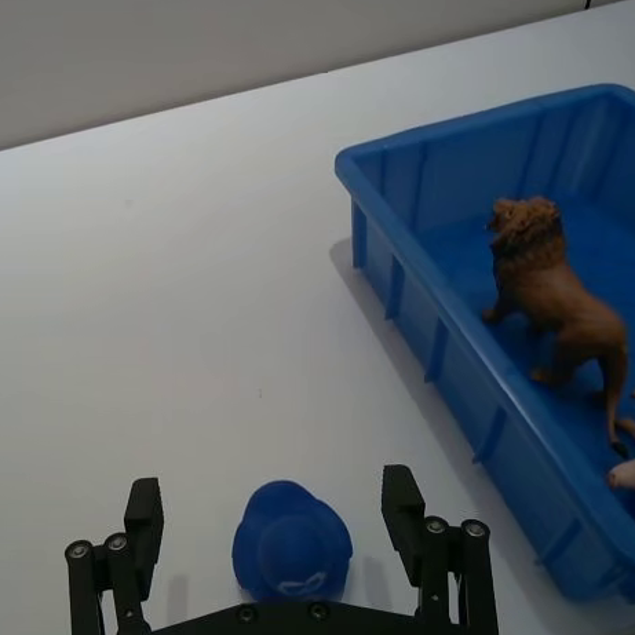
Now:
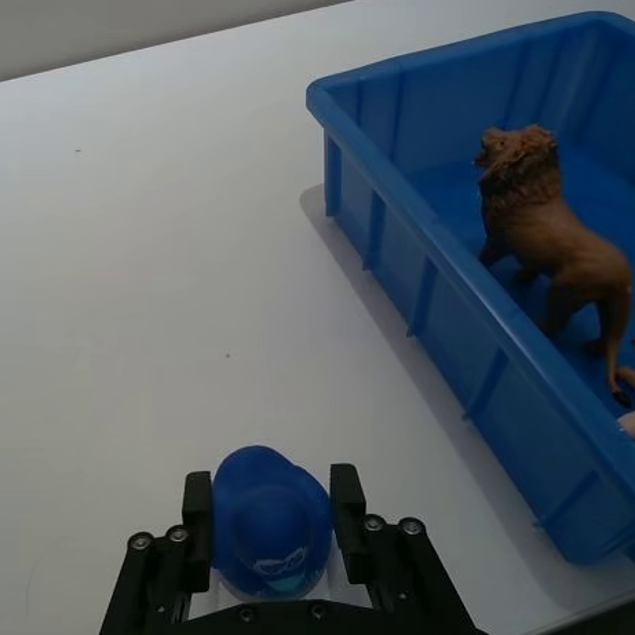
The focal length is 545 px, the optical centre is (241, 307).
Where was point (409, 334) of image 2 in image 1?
[427, 380]
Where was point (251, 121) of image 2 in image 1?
[285, 174]
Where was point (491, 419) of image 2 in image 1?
[497, 463]
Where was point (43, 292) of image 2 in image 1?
[95, 331]
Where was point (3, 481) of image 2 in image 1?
[60, 501]
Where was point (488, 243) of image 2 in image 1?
[499, 299]
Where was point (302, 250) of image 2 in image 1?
[329, 298]
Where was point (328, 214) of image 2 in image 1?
[355, 265]
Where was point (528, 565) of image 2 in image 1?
[528, 600]
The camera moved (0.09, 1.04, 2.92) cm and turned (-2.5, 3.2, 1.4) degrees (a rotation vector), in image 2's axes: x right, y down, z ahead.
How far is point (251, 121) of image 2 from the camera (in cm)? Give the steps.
Same point in image 1: (285, 174)
Lens distortion: small
Without the rotation = (285, 174) rotated by (2.5, -3.2, -1.4) degrees = (251, 148)
Shift in y = 148 - 121 = 27 px
Pixels from centre = 148 - 307 = -159 px
Depth = (focal length * move down - pixels from centre * move ahead) / shift = (545 * 1.04 - (-159) * 2.92) / 27 = (566.8 - (-464.28)) / 27 = 1031.08 / 27 = 38.2 cm
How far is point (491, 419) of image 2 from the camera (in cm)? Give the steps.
Same point in image 1: (497, 463)
Lens distortion: small
Without the rotation = (497, 463) rotated by (2.5, -3.2, -1.4) degrees = (461, 428)
Shift in x = 461 - 491 = -30 px
Pixels from centre = 461 - 241 = 220 px
Depth = (focal length * move right - pixels from centre * move ahead) / shift = (545 * 0.09 - 220 * 2.92) / (-30) = (49.05 - 642.4) / (-30) = -593.35 / (-30) = 19.8 cm
